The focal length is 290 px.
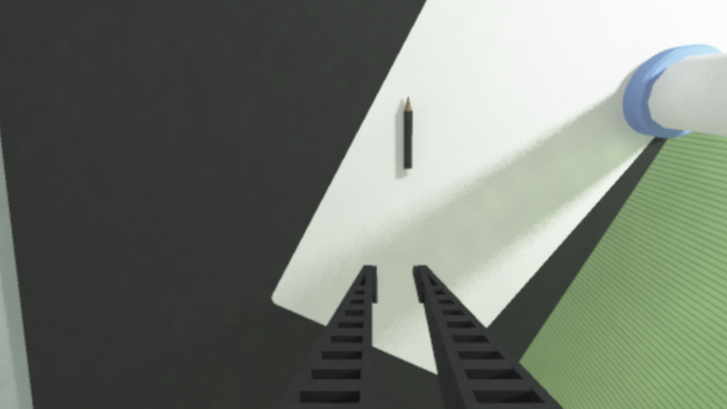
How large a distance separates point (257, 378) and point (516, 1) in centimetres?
60.6

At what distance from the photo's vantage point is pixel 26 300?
442mm

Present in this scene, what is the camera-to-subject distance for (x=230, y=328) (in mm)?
445

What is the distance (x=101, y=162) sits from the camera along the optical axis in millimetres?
360

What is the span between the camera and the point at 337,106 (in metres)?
0.32

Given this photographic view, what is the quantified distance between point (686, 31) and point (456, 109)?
9.19 inches

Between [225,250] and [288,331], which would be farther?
[288,331]

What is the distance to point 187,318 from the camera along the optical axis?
1.448 ft

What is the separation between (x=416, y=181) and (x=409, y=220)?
2.00 inches

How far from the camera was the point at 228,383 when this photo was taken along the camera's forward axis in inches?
19.18

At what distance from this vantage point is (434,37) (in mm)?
294

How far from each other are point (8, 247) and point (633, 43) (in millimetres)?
859

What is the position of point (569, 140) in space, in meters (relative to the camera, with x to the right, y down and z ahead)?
(0.233, -0.072, 0.324)

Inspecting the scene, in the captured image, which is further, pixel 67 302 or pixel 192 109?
pixel 67 302

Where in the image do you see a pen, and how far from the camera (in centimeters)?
(408,139), 32.2 centimeters

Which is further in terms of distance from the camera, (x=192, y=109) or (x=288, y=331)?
(x=288, y=331)

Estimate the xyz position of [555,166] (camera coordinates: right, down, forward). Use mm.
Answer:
(224, -44, 335)

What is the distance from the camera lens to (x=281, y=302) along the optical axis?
1.389 ft
